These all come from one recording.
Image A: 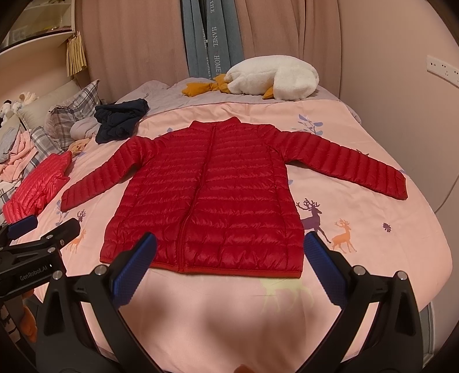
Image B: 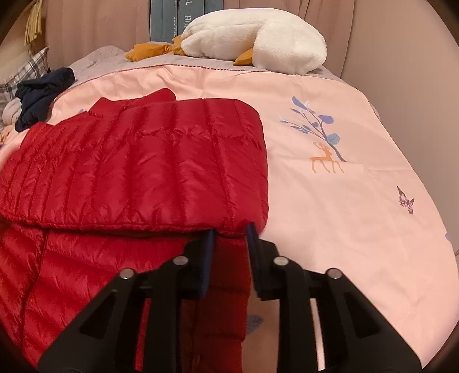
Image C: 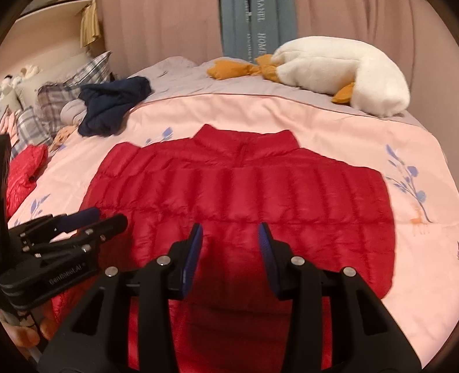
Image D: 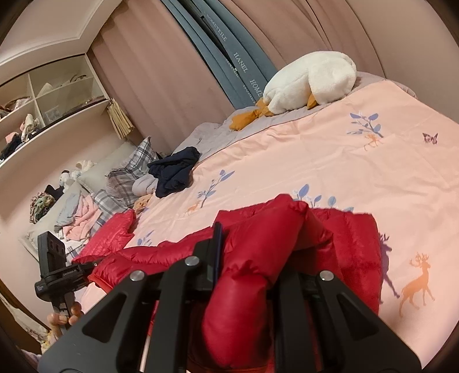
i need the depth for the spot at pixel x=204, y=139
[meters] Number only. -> 1.301
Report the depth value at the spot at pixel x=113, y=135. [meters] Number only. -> 1.604
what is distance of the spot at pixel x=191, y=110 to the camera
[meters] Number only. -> 1.430
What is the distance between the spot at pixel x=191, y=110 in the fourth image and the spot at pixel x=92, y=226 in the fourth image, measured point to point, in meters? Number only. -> 1.195
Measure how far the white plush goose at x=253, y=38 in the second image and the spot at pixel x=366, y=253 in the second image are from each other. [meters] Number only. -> 0.541
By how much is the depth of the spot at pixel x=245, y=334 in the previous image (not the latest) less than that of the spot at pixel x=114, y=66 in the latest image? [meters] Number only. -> 1.129
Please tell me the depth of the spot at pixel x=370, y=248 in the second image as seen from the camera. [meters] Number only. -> 0.141
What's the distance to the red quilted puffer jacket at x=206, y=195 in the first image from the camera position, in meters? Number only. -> 0.361
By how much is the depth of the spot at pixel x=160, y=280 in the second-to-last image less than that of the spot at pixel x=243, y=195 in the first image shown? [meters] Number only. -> 0.295
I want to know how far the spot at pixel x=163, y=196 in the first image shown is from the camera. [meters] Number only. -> 0.372
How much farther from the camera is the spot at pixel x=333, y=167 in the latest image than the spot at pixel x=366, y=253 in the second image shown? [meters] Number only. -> 0.233
